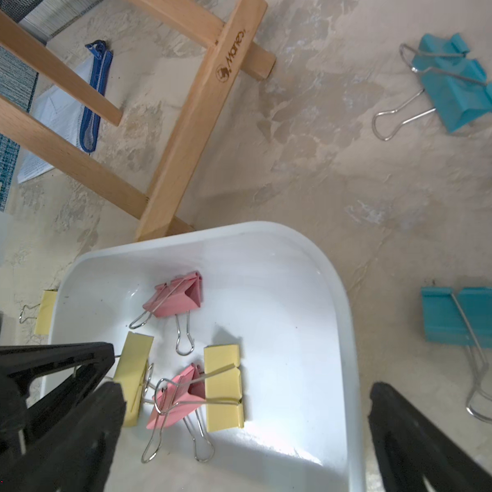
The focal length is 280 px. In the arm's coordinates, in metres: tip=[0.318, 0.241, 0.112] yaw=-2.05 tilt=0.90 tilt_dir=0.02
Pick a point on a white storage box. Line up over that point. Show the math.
White storage box: at (275, 308)
Where the gripper would land: (327, 370)
Offset right in the image ≈ -0.034 m
Offset up in the image ≈ 0.037 m
Image right, in the arm's axes = (cos(yaw), sin(yaw)) = (cos(-2.05), sin(-2.05)) = (-0.461, -0.887)
Image up, in the arm's axes = (-sin(yaw), cos(yaw)) = (0.887, -0.461)
Move = offset right × image right + offset up × image up = -0.034 × (-0.461, -0.887) + 0.037 × (0.887, -0.461) = (0.048, 0.013) m
New position = tip + move = (0.318, 0.241) + (0.048, 0.013) = (0.366, 0.254) m
Length of the move = √(0.048² + 0.013²) = 0.050 m
Lined up to begin with (within 0.02 m)? 0.050 ≥ 0.02, so no
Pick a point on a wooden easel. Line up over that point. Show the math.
Wooden easel: at (234, 53)
Where the gripper would land: (327, 370)
Offset right in the image ≈ -0.033 m
Offset up in the image ≈ 0.199 m
Image right, in the arm's axes = (cos(yaw), sin(yaw)) = (cos(-2.05), sin(-2.05)) = (-0.461, -0.887)
Image up, in the arm's axes = (-sin(yaw), cos(yaw)) = (0.887, -0.461)
Move = offset right × image right + offset up × image up = -0.033 × (-0.461, -0.887) + 0.199 × (0.887, -0.461) = (0.192, -0.062) m
New position = tip + move = (0.318, 0.241) + (0.192, -0.062) = (0.510, 0.179) m
Length of the move = √(0.192² + (-0.062)²) = 0.202 m
Lined up to begin with (within 0.02 m)? 0.202 ≥ 0.02, so no
